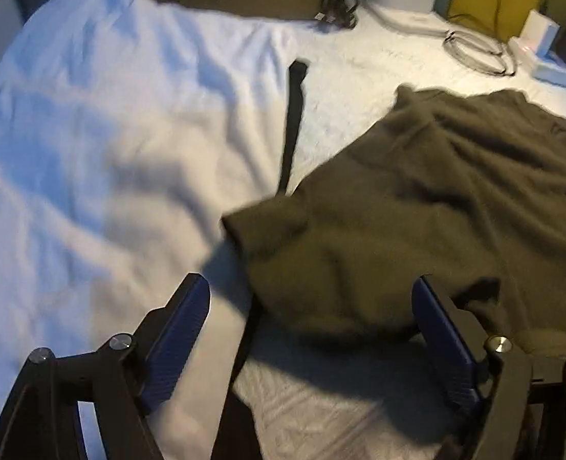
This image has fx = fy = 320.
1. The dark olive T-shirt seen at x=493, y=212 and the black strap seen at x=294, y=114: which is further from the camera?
the black strap
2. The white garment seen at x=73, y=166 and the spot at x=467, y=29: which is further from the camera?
the spot at x=467, y=29
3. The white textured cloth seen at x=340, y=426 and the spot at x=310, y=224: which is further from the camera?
the spot at x=310, y=224
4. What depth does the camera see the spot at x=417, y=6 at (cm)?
30 cm
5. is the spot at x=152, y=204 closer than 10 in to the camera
yes
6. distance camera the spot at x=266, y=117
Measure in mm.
181 mm
